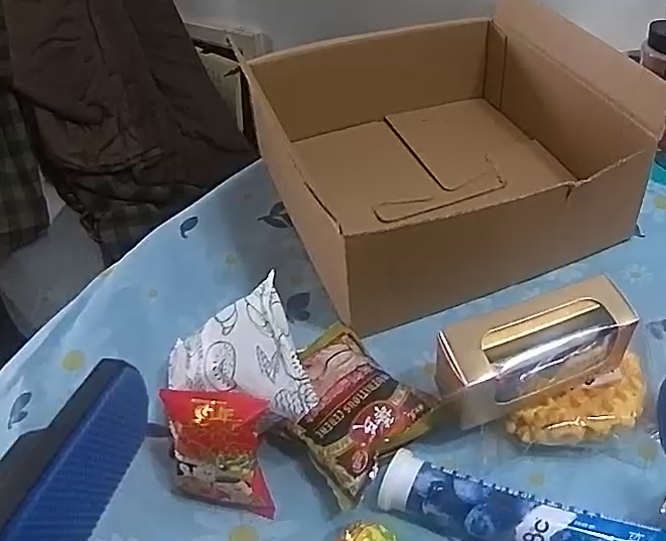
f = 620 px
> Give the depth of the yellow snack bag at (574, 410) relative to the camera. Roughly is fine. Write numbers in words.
Thirty centimetres
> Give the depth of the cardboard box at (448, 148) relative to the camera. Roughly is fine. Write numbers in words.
Fifty-three centimetres
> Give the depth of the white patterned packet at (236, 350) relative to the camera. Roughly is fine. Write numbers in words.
Thirty centimetres
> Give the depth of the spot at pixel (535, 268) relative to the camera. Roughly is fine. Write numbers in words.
Forty-one centimetres
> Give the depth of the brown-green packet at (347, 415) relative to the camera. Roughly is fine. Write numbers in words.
Thirty-one centimetres
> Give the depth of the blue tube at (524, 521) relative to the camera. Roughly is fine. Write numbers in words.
Twenty-six centimetres
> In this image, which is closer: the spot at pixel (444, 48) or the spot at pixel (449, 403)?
The spot at pixel (449, 403)
